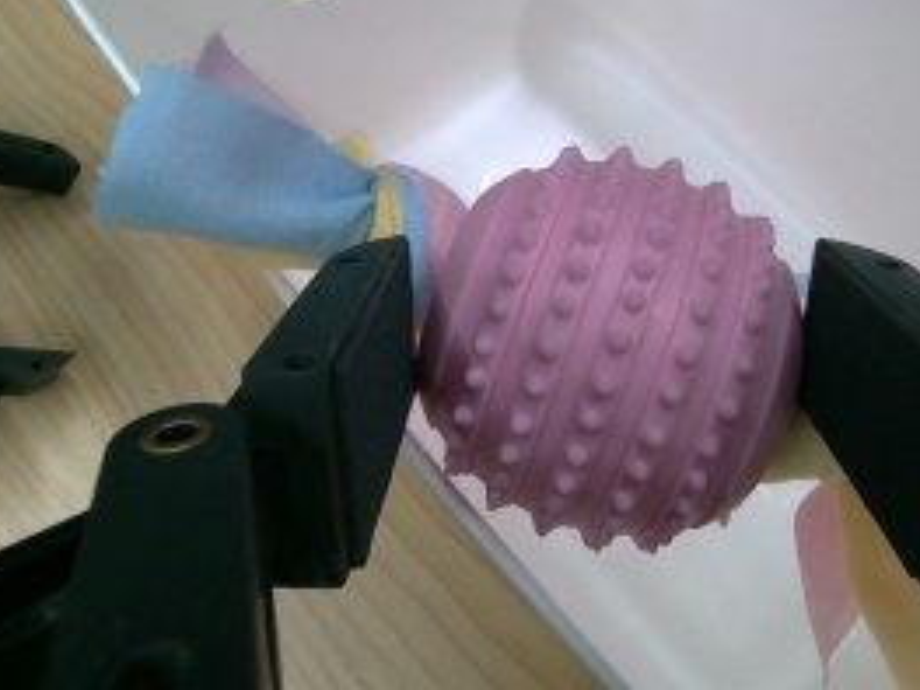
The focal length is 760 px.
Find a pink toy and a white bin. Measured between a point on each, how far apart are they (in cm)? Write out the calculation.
Pink toy: at (613, 337), depth ≈ 8.9 cm
White bin: at (886, 29), depth ≈ 21.8 cm
Gap in the image plane ≈ 11.8 cm
Depth gap = 21.8 - 8.9 = 12.9 cm
Total distance = sqrt(gap in the image plane^2 + depth gap^2) = sqrt(11.8^2 + 12.9^2) = 17.5 cm
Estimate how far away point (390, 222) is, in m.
0.107
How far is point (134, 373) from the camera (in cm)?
26.0
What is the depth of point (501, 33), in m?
0.294
